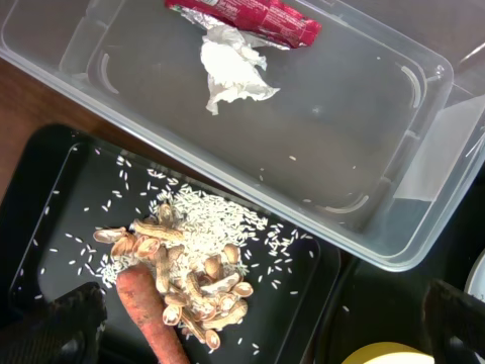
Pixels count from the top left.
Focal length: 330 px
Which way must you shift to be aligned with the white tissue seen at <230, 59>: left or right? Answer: Left.
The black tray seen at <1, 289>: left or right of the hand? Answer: Left.
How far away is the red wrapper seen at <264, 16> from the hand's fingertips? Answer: Approx. 10.7 inches.
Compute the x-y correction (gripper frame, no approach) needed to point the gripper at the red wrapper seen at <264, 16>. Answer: 0.1 inches left / 3.0 inches up.
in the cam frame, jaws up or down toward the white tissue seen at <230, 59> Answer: Up.
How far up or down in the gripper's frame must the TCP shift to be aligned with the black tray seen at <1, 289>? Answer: 5.6 inches down.
